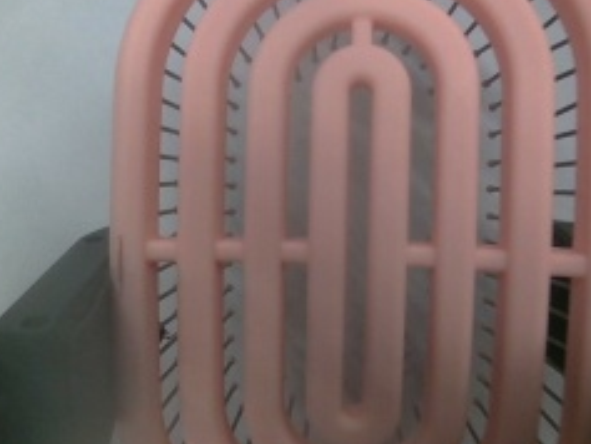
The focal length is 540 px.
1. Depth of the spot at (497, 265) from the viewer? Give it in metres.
About 0.071 m.
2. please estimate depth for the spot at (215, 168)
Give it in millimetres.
Estimated at 74 mm.
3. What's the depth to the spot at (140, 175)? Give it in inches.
Looks like 3.0 in.
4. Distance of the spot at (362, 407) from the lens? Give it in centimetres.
Depth: 7.4 cm.
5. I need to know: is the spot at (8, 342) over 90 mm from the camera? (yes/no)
no
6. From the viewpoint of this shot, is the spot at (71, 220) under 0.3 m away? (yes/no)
yes
